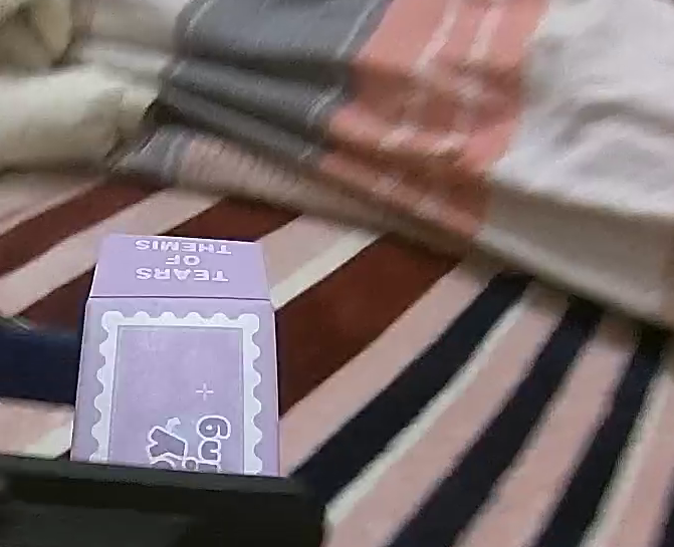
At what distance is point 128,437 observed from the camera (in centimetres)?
9.8

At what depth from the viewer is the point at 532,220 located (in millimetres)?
501

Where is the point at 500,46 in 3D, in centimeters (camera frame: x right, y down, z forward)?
(16.3, -21.1, 54.2)

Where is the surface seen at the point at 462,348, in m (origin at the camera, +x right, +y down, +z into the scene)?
(0.096, 0.053, 0.459)

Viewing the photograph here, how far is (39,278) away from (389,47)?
38.4 cm

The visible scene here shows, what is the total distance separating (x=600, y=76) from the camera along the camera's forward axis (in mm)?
495

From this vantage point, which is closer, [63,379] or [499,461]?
[63,379]

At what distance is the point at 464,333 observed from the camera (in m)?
0.473

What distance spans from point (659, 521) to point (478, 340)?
194 mm

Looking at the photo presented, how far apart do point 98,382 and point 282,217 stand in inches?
19.32

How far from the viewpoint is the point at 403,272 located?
53.4 centimetres

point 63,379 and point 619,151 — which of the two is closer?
point 63,379

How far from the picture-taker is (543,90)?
0.514m

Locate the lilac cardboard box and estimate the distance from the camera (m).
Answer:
(174,393), 0.105 m

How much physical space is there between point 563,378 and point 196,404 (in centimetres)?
39.6

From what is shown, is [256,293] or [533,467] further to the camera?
[533,467]

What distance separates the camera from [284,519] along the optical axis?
59 mm

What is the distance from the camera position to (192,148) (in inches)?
24.28
